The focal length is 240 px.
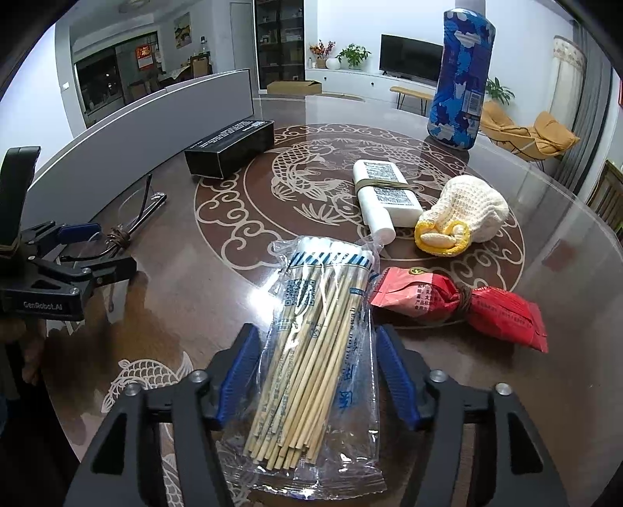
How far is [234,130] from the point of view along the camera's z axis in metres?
0.242

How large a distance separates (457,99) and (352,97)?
261.3 cm

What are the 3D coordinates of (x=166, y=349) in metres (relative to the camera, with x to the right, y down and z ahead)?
(-0.091, 0.050, 0.119)

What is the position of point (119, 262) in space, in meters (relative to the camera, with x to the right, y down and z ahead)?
(-0.142, -0.003, 0.130)

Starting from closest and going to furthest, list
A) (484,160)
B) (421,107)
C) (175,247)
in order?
(175,247)
(484,160)
(421,107)

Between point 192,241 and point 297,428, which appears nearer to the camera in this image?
point 297,428

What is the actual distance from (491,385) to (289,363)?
11.9cm

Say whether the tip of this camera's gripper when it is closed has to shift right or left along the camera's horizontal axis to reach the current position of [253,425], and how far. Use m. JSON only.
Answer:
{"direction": "left", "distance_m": 0.029}

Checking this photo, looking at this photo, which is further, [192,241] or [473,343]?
[192,241]

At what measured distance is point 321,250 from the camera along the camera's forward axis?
0.131 metres

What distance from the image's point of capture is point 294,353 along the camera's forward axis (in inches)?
4.05

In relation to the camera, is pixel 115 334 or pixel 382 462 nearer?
pixel 382 462

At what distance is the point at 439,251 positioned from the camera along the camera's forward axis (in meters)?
0.145

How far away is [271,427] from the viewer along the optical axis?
8.5 cm

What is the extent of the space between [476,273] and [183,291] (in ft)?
0.697

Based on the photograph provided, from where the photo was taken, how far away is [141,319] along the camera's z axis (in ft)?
0.427

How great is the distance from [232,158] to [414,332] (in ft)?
0.755

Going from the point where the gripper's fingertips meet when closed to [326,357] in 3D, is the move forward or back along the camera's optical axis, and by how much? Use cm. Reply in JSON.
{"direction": "back", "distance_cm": 2.8}

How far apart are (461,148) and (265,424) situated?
415 millimetres

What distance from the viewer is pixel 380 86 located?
2.016 metres

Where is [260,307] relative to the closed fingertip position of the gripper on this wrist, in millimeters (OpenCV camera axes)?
(-34, -12, 10)

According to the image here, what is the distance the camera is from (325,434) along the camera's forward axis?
0.295 feet

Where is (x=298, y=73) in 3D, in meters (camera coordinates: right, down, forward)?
(-0.230, -2.526, 2.387)

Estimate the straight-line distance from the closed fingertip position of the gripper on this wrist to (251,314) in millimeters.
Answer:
40

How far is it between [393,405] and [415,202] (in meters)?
0.143

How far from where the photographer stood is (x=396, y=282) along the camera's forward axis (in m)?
0.125

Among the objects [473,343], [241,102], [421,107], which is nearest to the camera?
[473,343]
